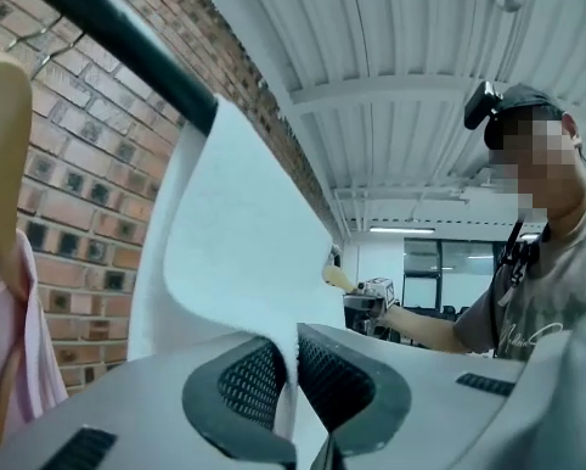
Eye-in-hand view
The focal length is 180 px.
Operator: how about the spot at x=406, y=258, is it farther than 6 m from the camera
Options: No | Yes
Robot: No
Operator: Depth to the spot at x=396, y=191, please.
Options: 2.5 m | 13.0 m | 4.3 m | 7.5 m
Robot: 2.5 m
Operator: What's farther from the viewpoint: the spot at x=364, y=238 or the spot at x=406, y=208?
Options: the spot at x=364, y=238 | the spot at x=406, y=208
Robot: the spot at x=364, y=238
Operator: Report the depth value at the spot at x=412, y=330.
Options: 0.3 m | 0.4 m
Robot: 0.4 m
